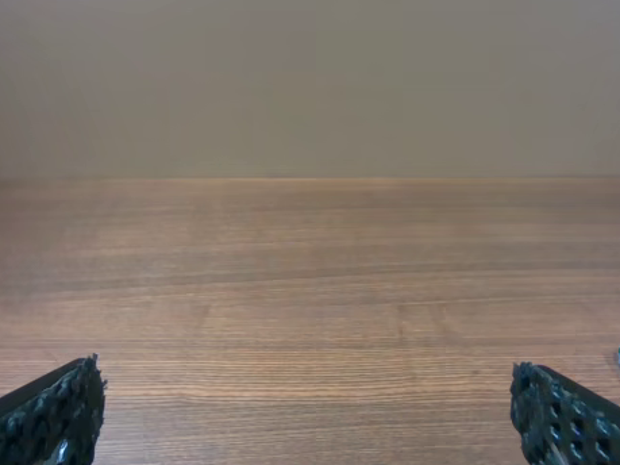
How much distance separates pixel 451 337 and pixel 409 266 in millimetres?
101

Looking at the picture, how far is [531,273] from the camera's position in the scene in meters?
0.424

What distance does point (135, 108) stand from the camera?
586 millimetres

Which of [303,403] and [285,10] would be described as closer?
[303,403]

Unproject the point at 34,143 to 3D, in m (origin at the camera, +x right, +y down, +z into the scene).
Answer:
(-0.383, -0.123, 0.611)

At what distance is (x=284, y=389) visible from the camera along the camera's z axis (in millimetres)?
308

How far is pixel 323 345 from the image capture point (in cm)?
34.6

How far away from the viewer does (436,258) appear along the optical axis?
449 mm

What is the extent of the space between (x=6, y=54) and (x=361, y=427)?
1.992ft

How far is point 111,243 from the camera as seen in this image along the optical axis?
0.479 metres

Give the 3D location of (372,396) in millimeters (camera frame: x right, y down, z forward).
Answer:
(43, 114, 303)

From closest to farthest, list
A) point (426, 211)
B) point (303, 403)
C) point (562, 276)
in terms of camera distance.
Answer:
point (303, 403) < point (562, 276) < point (426, 211)

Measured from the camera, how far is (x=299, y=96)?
57.7cm

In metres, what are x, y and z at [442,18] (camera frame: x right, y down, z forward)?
(0.162, -0.262, 0.528)

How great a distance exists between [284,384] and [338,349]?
5.3 cm

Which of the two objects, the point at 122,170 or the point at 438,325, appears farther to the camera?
the point at 122,170

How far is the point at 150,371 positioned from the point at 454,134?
486mm

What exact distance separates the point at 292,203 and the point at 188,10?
264mm

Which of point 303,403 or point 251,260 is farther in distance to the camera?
point 251,260

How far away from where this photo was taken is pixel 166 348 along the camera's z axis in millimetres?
345

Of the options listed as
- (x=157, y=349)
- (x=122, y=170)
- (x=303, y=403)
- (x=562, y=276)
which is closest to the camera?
(x=303, y=403)

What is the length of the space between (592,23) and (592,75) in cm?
6.5

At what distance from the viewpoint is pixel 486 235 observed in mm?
489
